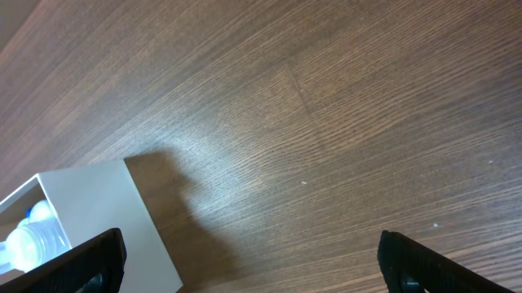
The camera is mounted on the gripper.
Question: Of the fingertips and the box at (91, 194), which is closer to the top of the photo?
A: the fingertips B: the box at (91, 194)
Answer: B

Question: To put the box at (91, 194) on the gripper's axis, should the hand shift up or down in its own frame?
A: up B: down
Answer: B

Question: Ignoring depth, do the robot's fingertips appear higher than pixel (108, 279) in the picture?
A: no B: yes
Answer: B

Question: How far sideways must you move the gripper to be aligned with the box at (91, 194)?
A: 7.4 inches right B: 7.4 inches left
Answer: B

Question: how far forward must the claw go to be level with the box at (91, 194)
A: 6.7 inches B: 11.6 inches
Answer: A

